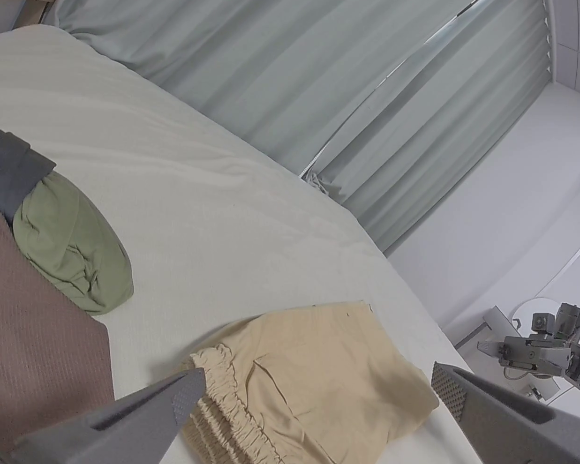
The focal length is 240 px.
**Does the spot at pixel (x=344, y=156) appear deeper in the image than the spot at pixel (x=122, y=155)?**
Yes

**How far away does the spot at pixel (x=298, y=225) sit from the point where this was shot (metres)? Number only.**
0.706

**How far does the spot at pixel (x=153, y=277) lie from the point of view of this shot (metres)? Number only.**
0.245

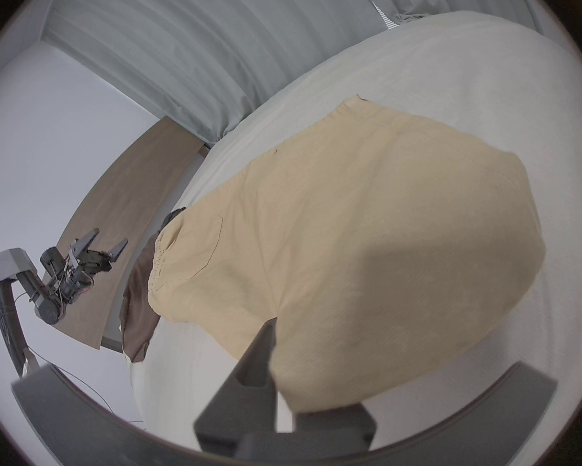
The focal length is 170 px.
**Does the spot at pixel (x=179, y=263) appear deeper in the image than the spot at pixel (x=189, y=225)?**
No

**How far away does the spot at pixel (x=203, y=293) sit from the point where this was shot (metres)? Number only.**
0.154

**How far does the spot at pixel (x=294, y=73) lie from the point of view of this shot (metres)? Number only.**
0.770

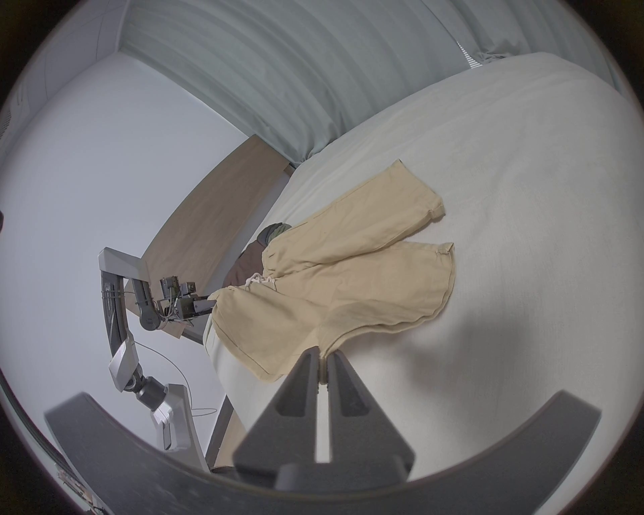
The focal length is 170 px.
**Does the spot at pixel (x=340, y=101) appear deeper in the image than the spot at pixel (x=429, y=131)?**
Yes

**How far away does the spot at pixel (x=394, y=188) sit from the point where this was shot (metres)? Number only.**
0.324

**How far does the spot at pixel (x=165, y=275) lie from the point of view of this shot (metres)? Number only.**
0.733

